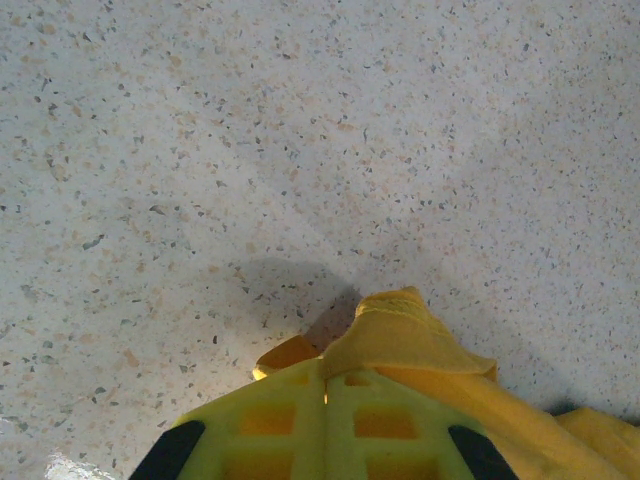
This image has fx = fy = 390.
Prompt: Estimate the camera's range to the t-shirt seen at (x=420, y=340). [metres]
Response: About 0.161 m.

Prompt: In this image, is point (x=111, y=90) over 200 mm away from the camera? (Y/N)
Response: N.

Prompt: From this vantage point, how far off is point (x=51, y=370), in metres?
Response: About 0.133 m.

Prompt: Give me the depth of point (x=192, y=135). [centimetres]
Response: About 15.0 cm.

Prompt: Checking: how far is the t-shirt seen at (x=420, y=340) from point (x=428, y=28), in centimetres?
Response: About 15.1 cm.

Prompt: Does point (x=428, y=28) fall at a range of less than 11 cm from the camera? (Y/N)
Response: N.

